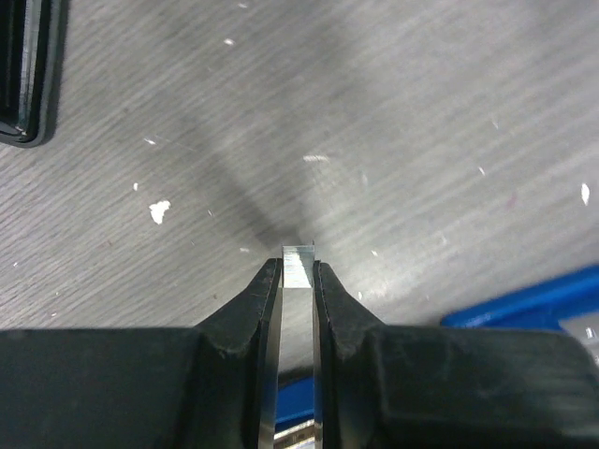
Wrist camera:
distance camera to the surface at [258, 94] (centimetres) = 13.0
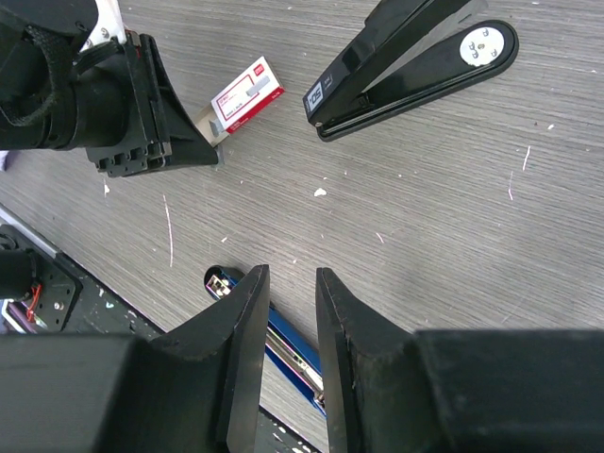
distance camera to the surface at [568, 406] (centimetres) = 3.0
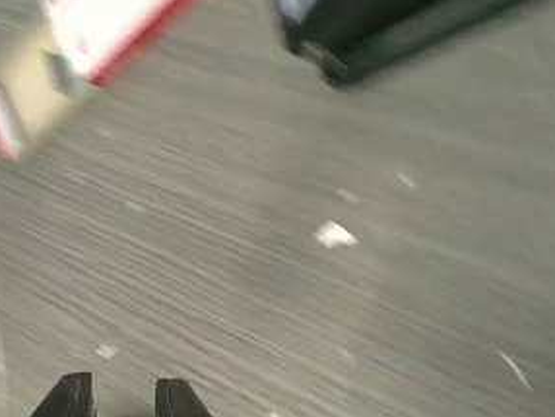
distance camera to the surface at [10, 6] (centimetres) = 33.0
